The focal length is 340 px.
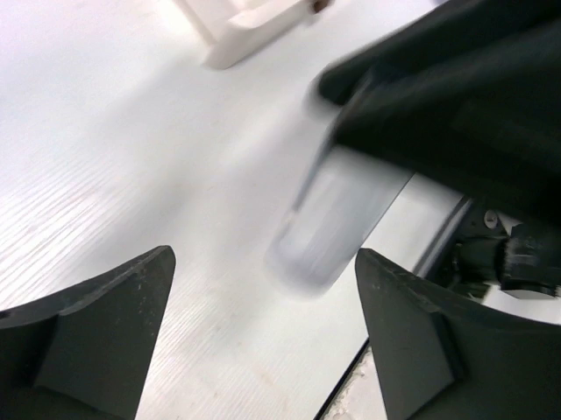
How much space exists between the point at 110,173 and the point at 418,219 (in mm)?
362

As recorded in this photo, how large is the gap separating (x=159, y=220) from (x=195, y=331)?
0.102 meters

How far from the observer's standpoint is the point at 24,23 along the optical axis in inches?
10.10

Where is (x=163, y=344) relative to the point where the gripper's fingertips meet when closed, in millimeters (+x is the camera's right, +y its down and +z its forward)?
(-91, 92, 139)

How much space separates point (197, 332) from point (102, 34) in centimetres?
26.6

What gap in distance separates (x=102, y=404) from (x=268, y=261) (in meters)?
0.251

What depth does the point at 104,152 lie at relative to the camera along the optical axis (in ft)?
0.908

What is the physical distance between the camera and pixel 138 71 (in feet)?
0.962

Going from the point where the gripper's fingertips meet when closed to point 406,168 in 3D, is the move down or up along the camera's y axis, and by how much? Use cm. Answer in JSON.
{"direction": "up", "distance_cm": 3.1}

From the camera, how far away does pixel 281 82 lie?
1.180 ft

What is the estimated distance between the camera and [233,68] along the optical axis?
0.335m

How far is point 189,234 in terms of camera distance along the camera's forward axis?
1.000 ft

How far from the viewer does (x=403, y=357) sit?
0.314ft

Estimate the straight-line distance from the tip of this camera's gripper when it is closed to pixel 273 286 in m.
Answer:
0.199

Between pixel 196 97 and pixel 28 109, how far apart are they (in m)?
0.132

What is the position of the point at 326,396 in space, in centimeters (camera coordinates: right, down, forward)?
(5.2, 19.3, 36.2)

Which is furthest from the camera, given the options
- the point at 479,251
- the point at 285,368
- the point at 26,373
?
the point at 479,251

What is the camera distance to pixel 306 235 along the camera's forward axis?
0.152m

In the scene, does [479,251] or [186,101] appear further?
[479,251]

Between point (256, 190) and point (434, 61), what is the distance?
0.234 meters

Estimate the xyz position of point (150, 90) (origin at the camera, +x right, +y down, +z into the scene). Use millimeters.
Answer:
(-111, -109, 297)

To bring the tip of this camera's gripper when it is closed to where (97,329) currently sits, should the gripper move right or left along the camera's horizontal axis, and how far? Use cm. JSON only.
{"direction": "left", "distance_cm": 4.1}

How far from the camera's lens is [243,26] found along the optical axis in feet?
0.863

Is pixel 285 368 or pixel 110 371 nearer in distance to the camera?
pixel 110 371

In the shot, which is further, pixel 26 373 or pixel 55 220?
pixel 55 220

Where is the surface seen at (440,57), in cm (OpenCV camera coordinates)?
(5.7, -5.5, 11.8)

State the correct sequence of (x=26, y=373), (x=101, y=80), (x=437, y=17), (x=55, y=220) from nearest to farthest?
(x=26, y=373) → (x=437, y=17) → (x=55, y=220) → (x=101, y=80)
